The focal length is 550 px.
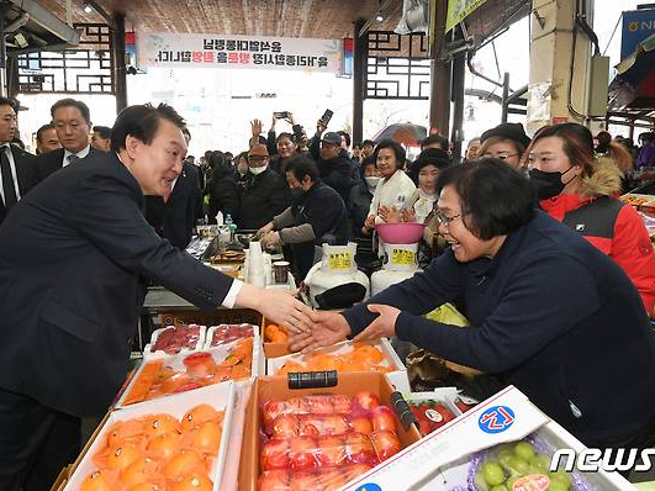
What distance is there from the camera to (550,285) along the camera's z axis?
1479 mm

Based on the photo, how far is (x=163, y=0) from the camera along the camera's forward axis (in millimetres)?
10010

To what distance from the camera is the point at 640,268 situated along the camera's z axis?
2396mm

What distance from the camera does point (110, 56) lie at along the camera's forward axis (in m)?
11.5

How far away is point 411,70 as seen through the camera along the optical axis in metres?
12.3

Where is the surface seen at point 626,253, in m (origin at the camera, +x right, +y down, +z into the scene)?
(1.30, 0.03, 2.41)

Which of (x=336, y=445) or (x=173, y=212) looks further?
(x=173, y=212)

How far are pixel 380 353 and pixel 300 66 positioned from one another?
936 centimetres

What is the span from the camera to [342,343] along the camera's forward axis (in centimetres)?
231

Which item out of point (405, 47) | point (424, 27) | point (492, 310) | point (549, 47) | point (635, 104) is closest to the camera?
point (492, 310)

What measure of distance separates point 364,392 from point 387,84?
11410mm

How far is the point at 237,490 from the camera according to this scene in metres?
1.29

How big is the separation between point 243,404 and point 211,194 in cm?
516

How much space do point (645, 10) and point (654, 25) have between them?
190 mm

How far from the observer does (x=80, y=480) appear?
1.34 metres

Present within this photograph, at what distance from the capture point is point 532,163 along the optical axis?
101 inches

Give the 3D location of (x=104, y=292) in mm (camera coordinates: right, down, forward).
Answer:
(-704, 150, 1701)

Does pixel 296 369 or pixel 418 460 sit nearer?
pixel 418 460

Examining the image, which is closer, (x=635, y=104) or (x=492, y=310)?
(x=492, y=310)

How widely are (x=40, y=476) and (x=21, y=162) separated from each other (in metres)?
2.42

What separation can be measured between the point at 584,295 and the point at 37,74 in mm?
12355

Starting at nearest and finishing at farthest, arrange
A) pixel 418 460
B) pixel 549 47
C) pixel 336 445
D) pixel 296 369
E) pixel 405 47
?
pixel 418 460
pixel 336 445
pixel 296 369
pixel 549 47
pixel 405 47

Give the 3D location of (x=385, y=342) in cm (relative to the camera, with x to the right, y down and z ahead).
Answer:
(24, 40, 228)
